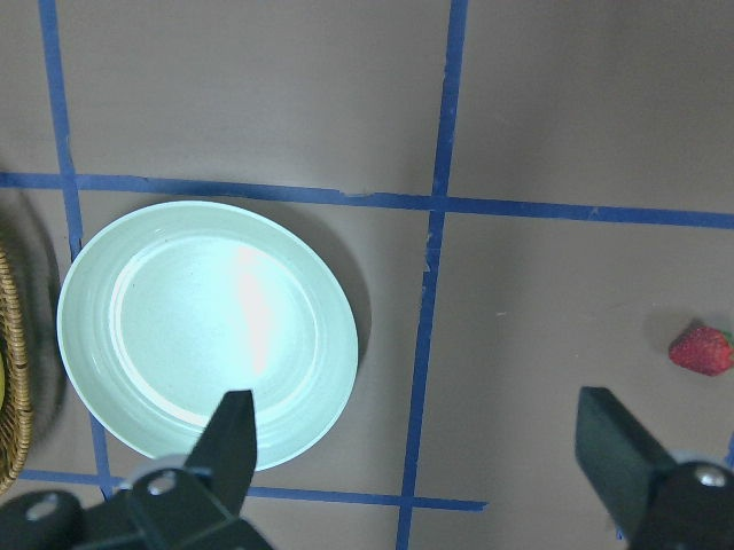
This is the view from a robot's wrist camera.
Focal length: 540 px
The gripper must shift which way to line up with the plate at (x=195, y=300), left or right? left
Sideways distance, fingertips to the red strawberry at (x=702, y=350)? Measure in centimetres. right 19.6cm
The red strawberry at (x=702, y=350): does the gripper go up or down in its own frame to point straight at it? down
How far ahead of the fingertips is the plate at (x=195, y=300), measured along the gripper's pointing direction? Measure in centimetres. 19.9cm
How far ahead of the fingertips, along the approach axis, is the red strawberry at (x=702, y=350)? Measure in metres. 0.184m
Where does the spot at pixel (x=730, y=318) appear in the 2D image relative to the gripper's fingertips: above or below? above
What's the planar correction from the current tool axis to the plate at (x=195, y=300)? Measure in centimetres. left 13.8cm and down 2.1cm
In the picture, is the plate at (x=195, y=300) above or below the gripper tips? above
